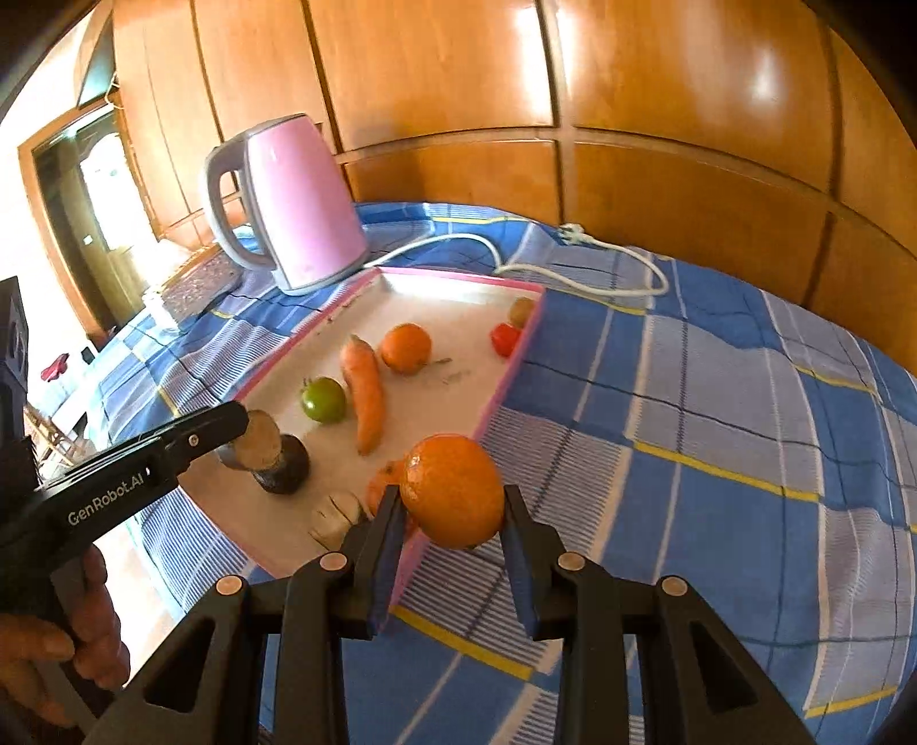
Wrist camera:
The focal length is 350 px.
the orange width estimate: 3.0 cm
farther from viewpoint the dark round fruit vs the orange: the dark round fruit
the blue checked cloth depth estimate: 20.1 cm
